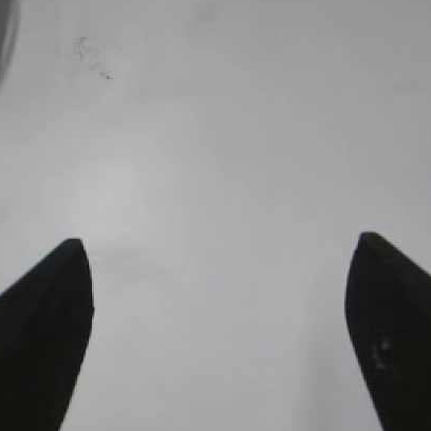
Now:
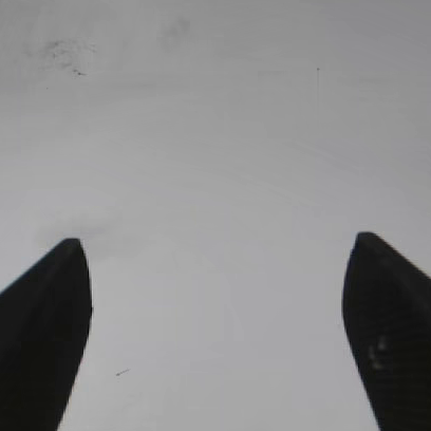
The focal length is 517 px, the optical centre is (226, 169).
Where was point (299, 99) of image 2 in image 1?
[325, 106]
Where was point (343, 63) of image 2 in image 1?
[378, 57]
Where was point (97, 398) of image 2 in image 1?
[138, 407]
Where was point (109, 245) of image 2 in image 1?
[142, 272]
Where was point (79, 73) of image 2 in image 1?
[107, 78]
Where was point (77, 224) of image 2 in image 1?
[115, 250]
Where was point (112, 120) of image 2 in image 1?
[141, 136]
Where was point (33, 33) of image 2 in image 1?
[59, 26]
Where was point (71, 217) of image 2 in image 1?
[109, 243]
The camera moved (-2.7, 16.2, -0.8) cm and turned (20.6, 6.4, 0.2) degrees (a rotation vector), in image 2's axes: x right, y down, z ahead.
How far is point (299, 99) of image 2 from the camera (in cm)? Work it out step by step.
In image 1: (325, 106)
Lens distortion: small
Without the rotation = (325, 106) rotated by (-20.6, -6.4, -0.2) degrees = (267, 294)
Disparity in y = 294 - 99 = 195 px
Pixels from centre = 294 - 169 = 125 px
Depth = (focal length * move down - pixels from centre * move ahead) / disparity = (517 * 16.2 - 125 * (-0.8)) / 195 = (8375.4 - (-100)) / 195 = 8475.4 / 195 = 43.5 cm
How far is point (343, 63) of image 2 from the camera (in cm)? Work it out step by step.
In image 1: (378, 57)
Lens distortion: small
Without the rotation = (378, 57) rotated by (-20.6, -6.4, -0.2) degrees = (315, 245)
Disparity in y = 245 - 63 = 182 px
Pixels from centre = 245 - 169 = 76 px
Depth = (focal length * move down - pixels from centre * move ahead) / disparity = (517 * 16.2 - 76 * (-0.8)) / 182 = (8375.4 - (-60.8)) / 182 = 8436.2 / 182 = 46.4 cm
